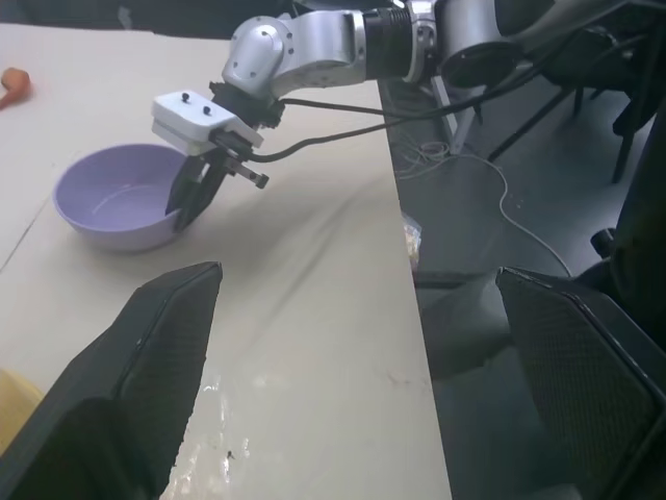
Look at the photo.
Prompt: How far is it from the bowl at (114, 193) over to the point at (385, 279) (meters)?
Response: 0.280 m.

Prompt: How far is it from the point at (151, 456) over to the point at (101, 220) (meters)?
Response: 0.378 m.

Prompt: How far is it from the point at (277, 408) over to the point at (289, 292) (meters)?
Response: 0.105 m.

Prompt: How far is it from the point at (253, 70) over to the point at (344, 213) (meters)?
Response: 0.175 m.

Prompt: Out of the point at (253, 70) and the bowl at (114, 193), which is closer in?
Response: The point at (253, 70).

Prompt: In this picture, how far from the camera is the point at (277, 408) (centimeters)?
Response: 30.6 cm.

